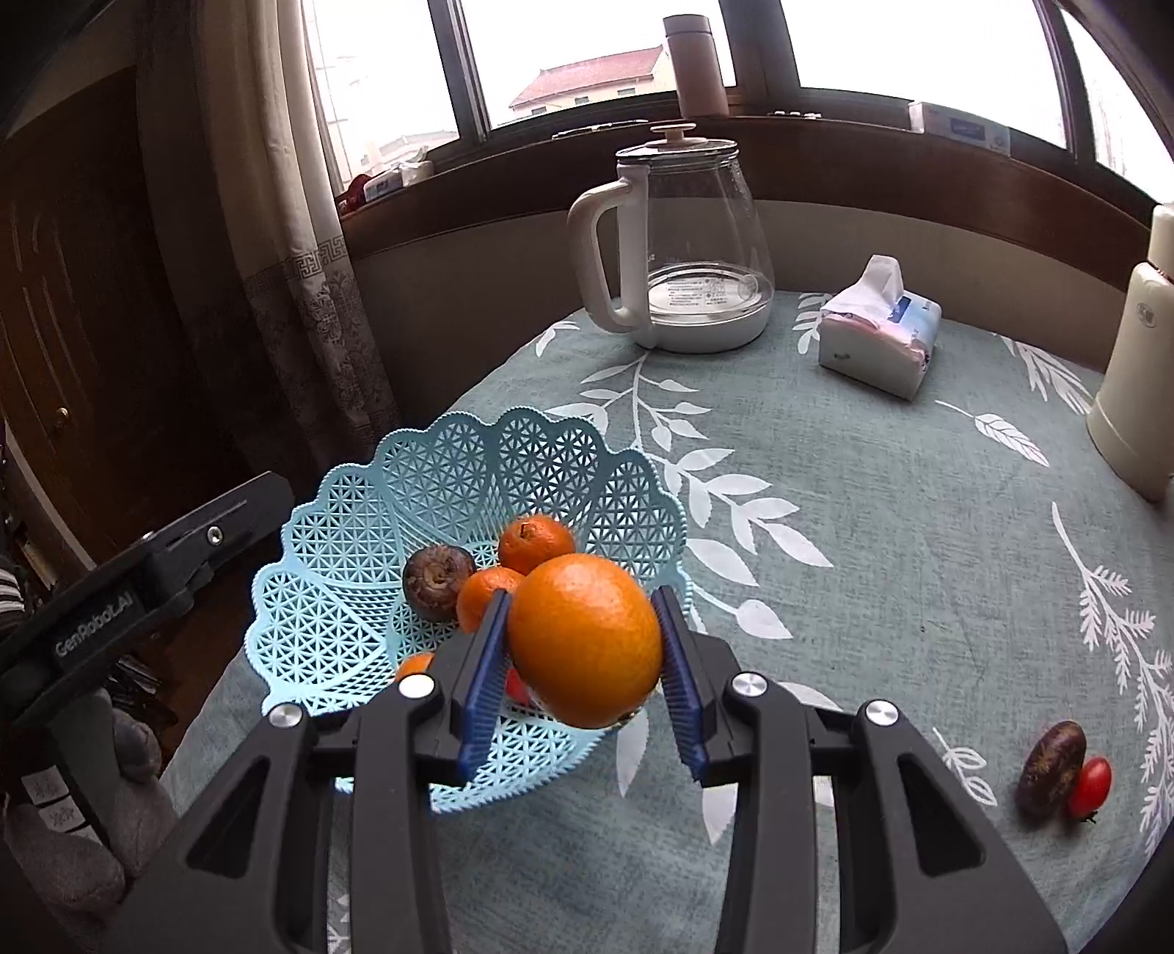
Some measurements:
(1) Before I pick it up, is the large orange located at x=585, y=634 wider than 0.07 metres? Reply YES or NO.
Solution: NO
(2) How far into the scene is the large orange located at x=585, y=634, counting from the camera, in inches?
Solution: approximately 3.6 inches
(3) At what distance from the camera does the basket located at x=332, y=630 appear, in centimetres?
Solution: approximately 20.6 centimetres
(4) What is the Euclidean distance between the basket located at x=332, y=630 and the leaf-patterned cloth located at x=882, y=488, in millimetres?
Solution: approximately 326 millimetres
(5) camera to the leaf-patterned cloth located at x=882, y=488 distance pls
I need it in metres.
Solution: approximately 0.231 metres
